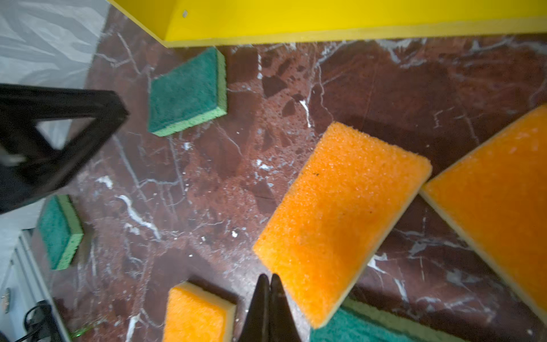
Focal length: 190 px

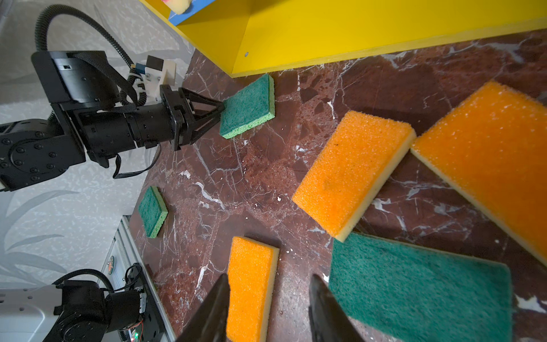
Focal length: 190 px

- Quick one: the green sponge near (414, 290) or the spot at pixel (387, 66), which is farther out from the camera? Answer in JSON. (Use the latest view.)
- {"answer": "spot at pixel (387, 66)"}
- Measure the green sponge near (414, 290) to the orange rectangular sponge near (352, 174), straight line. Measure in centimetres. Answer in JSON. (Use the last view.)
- {"answer_cm": 10}
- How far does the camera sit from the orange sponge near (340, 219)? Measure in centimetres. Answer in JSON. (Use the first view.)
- {"answer_cm": 13}
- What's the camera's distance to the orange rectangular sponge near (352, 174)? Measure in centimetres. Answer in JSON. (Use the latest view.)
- {"answer_cm": 19}
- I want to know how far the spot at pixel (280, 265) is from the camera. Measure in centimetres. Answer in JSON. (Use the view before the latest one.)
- {"answer_cm": 14}
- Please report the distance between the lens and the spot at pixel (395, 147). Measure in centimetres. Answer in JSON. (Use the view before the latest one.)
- {"answer_cm": 12}
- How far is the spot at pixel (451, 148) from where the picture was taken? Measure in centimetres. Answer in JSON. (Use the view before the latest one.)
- {"answer_cm": 13}
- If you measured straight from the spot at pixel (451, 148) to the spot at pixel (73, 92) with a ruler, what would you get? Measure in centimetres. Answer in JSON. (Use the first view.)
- {"answer_cm": 26}
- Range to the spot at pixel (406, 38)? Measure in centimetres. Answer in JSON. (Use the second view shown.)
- {"answer_cm": 20}
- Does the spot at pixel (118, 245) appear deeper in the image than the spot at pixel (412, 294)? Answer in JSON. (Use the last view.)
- {"answer": true}
